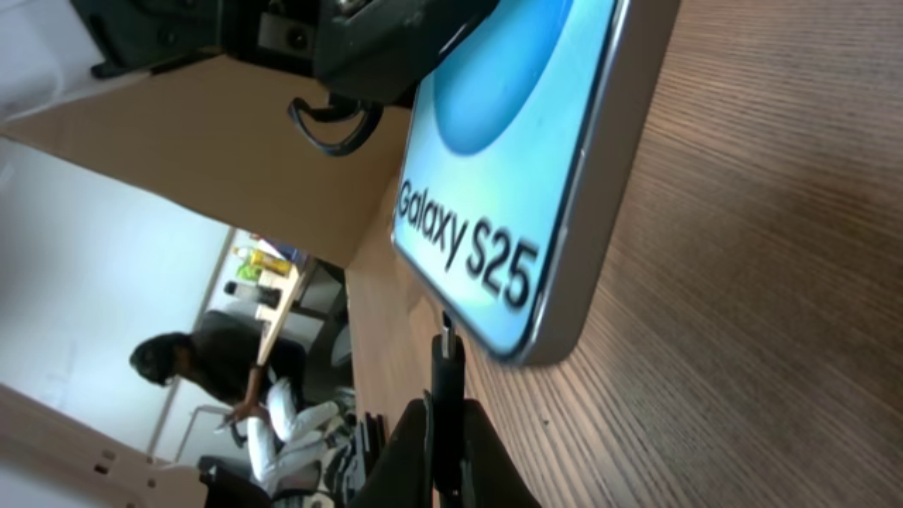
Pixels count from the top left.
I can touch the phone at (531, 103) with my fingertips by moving 1.1 cm to the right, 6.4 cm up and 0.9 cm back.
